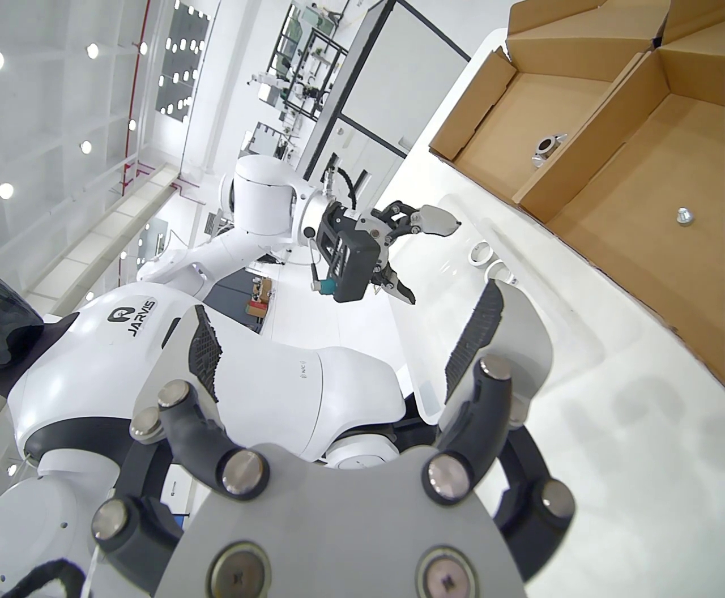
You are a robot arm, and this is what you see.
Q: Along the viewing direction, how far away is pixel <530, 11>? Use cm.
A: 44.3 cm.
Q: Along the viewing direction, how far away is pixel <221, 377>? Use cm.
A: 44.2 cm.
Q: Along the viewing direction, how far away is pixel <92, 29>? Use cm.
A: 341.4 cm.
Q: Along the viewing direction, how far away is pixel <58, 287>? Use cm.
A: 421.3 cm.
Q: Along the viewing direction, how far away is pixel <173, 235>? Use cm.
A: 560.8 cm.
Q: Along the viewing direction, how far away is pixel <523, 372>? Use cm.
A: 7.5 cm.
